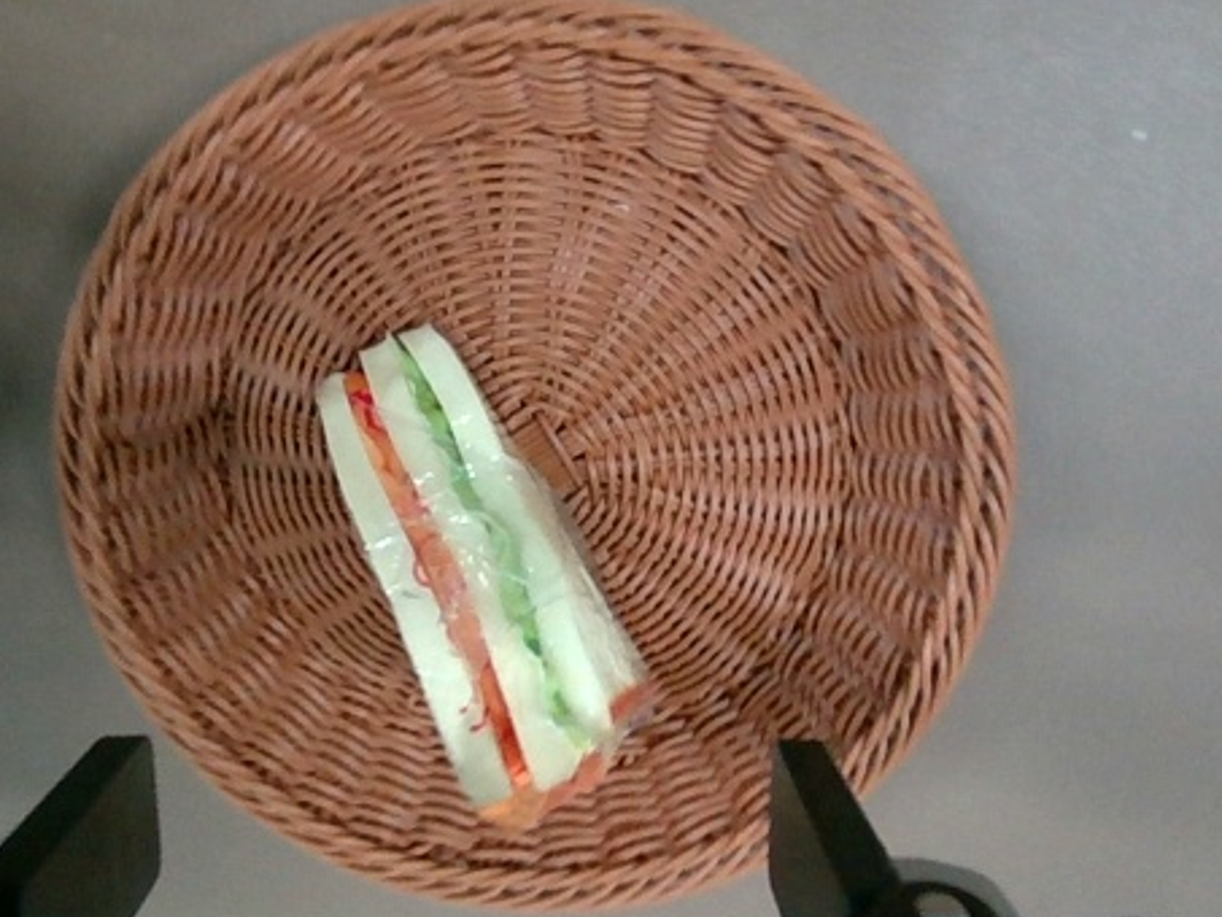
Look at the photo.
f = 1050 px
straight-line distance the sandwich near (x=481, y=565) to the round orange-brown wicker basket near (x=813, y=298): 0.14 m.
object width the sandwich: 0.05 m.
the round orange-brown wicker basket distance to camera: 0.34 m.
